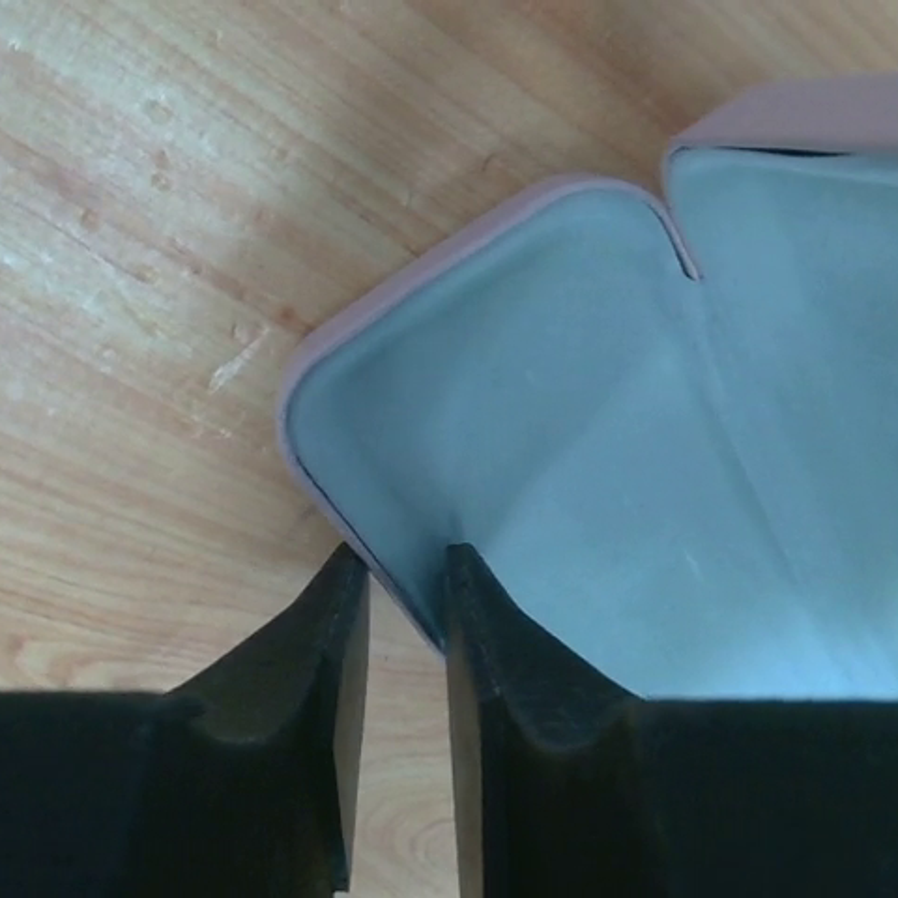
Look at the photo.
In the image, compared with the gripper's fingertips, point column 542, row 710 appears lower.
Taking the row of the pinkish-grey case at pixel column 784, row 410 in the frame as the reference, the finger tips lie below it.
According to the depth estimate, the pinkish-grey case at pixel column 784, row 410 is 14 cm from the camera.
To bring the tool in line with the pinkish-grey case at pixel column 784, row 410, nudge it right.
